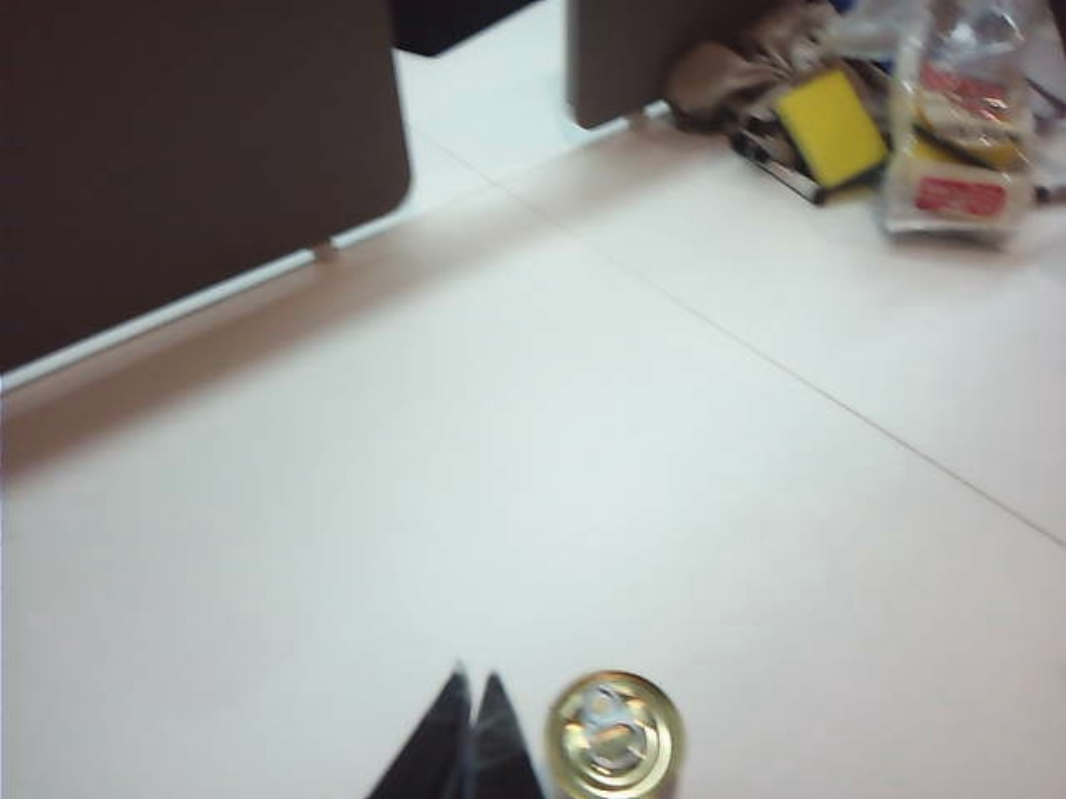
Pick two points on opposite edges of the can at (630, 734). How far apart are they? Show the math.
True span ≈ 5.2 cm
Edges: (545, 734), (683, 734)
Apparent span = 683 - 545 = 138 px
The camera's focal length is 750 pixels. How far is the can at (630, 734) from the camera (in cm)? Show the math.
Distance from the camera = focal length × true span / apparent span = 750 × 5.2 / 138 = 28.3 cm
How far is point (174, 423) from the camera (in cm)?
57.0
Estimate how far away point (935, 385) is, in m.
0.566
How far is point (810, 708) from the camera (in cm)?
39.8
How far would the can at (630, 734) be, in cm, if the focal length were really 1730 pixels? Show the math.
Distance from the camera = focal length × true span / apparent span = 1730 × 5.2 / 138 = 65.2 cm
